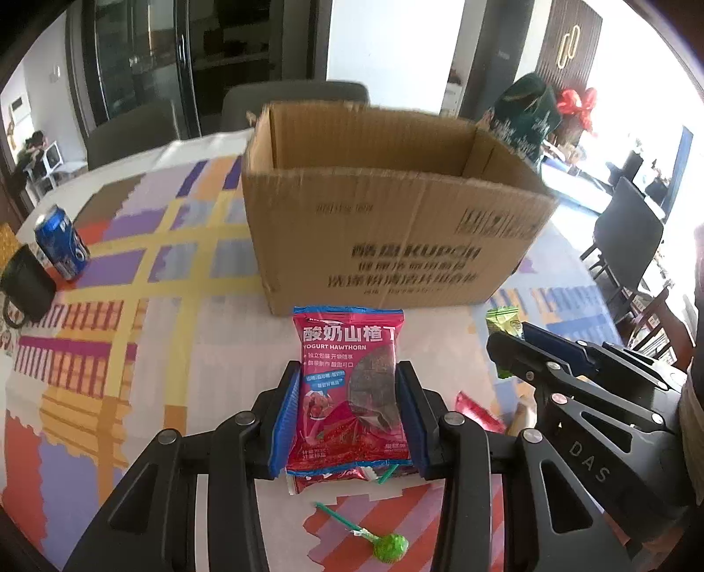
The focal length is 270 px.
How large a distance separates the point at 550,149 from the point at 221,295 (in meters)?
2.63

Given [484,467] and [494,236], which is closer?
[484,467]

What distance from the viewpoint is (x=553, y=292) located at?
0.999 feet

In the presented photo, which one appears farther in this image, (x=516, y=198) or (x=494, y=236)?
(x=494, y=236)

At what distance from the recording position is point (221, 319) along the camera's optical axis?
0.24 metres

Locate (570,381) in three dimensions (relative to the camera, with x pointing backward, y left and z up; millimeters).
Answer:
(-86, -99, -37)

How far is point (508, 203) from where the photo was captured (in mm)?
153

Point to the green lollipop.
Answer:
[386, 545]

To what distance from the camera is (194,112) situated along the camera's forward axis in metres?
1.04

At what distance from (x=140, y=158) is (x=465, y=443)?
2.608 feet

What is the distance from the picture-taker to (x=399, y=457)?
100 mm

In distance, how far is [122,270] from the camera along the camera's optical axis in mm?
263

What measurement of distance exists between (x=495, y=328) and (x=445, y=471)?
103mm

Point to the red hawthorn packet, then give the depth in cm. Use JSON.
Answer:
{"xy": [352, 386], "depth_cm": 11.3}

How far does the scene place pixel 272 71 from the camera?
1.07 metres

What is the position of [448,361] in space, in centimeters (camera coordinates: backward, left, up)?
(-23.8, -9.4, -5.9)

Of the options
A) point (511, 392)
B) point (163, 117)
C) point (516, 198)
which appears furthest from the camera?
point (163, 117)

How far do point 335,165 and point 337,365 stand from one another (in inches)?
9.09

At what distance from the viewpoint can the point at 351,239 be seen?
172 mm
